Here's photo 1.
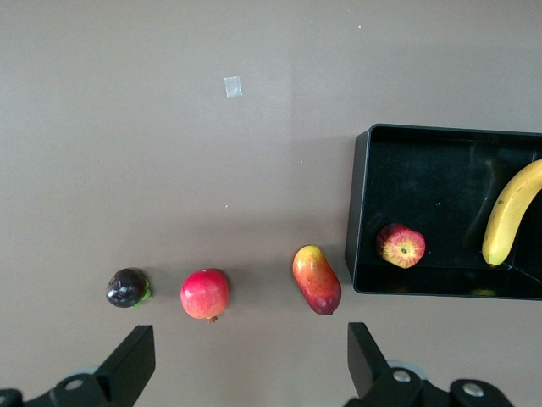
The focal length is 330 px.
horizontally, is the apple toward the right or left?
right

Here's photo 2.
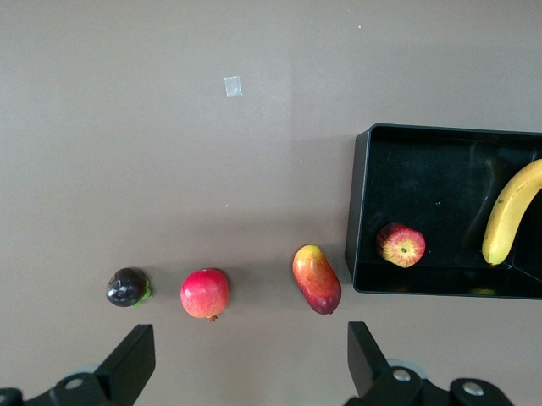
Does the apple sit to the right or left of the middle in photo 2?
right

